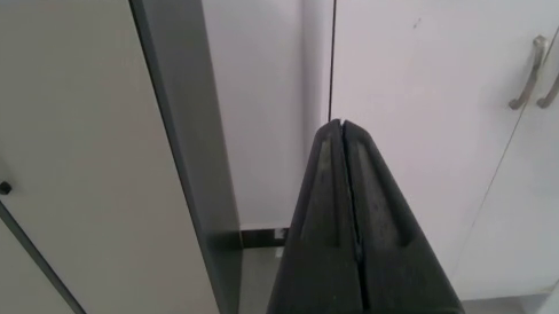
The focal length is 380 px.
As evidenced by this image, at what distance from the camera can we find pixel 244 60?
2.344ft

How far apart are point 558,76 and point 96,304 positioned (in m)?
0.824

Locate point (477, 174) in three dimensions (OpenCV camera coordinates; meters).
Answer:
(0.297, 0.026, 0.539)

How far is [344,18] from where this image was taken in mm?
394

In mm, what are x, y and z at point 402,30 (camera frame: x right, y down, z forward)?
(137, -142, 403)

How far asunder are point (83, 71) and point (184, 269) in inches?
15.16

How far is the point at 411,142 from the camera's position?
1.659 feet

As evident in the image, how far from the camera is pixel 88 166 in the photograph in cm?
53.8

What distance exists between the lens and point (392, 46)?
1.364ft

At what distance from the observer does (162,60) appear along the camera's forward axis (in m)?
0.440

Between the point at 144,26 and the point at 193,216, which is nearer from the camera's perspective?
the point at 144,26

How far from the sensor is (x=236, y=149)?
0.853 metres

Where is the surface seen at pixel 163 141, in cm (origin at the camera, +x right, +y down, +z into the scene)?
(-15.3, -2.1, 50.7)

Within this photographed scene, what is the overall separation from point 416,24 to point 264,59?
360 millimetres

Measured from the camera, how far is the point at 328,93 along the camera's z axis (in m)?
0.454

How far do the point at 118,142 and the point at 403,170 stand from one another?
39.7cm

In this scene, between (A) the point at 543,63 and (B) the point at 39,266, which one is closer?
(A) the point at 543,63

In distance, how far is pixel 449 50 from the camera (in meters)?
0.416

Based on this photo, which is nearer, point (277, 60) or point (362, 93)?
point (362, 93)

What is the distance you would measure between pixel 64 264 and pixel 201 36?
1.503ft

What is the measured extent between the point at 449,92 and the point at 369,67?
11.1 cm
